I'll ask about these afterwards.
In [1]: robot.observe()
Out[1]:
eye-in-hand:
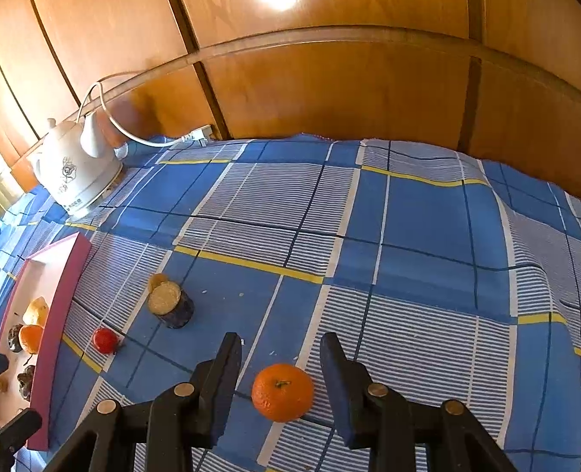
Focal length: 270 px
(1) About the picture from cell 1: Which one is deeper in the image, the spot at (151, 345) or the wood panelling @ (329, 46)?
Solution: The wood panelling @ (329, 46) is more distant.
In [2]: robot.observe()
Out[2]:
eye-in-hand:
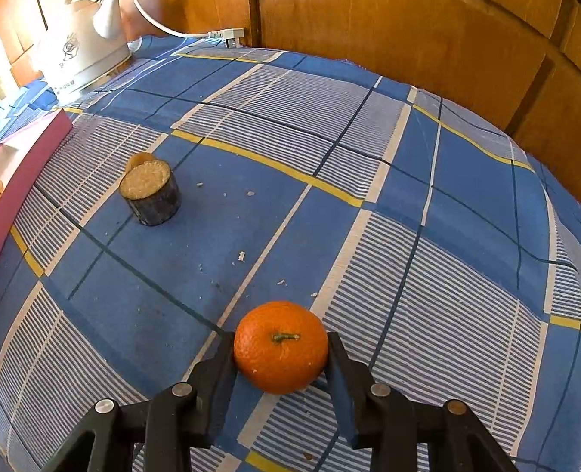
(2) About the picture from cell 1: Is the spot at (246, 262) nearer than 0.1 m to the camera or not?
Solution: No.
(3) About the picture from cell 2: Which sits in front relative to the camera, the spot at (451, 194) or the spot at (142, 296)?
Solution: The spot at (142, 296), by the look of it.
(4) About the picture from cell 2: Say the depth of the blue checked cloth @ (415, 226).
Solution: The camera is 0.155 m from the blue checked cloth @ (415, 226).
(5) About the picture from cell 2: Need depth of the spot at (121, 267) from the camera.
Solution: The spot at (121, 267) sits about 0.133 m away.
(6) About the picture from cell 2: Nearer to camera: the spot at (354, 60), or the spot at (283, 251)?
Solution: The spot at (283, 251), I think.
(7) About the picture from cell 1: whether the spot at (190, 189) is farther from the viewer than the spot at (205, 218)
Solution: Yes.
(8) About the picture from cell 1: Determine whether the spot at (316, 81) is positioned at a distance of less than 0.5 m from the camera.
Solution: Yes.
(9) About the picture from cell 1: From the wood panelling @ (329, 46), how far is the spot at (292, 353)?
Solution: My estimate is 0.344 m.
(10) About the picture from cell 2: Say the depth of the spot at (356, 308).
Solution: Roughly 0.128 m.
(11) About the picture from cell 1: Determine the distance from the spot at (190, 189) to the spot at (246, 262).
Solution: About 0.159 m apart.
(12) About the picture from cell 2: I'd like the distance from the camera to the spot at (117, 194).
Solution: Close to 0.162 m.
